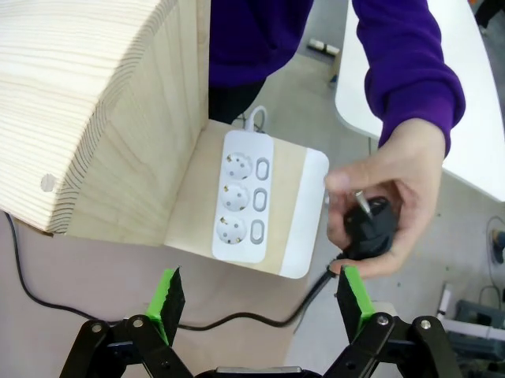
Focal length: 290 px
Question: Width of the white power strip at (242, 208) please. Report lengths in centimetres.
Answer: My estimate is 6.7 cm.

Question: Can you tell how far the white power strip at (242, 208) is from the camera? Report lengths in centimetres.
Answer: It's about 36.6 cm away.

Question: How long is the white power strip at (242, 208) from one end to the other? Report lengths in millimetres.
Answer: Roughly 174 mm.

